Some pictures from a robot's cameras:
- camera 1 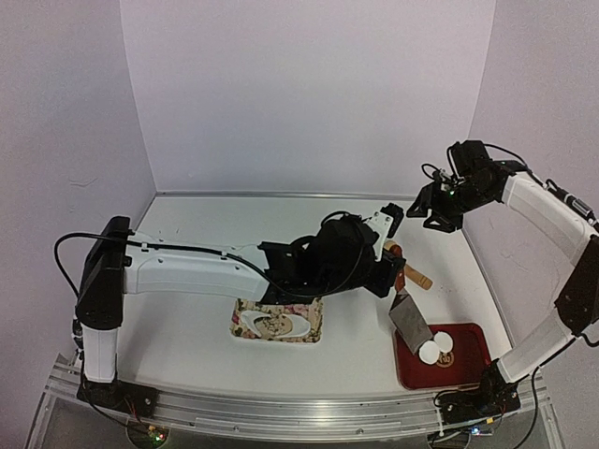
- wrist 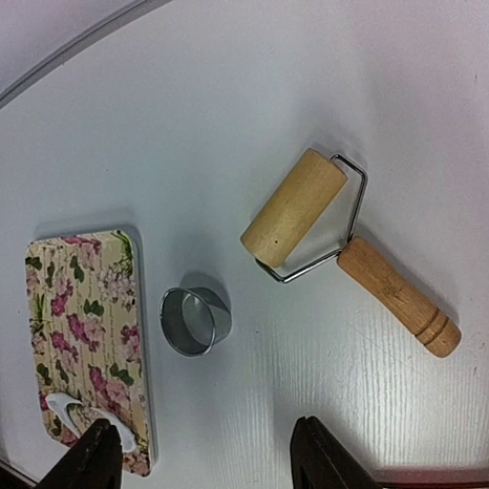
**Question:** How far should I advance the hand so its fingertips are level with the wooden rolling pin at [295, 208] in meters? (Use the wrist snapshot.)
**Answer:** 0.188

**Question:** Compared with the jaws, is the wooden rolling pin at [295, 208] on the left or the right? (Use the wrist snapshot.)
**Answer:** right

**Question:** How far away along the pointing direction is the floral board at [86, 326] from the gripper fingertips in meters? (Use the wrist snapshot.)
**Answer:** 0.279

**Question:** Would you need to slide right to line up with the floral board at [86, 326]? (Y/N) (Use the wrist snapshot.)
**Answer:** N.

